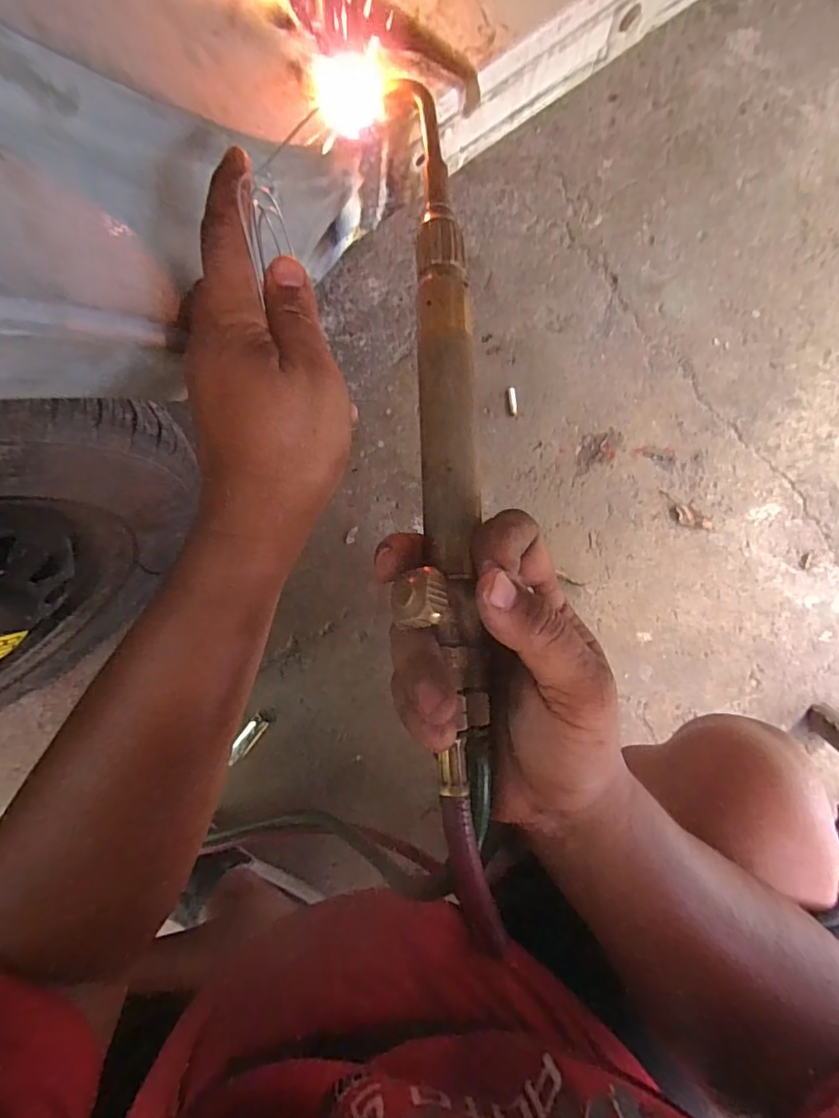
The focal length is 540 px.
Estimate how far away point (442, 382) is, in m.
0.243
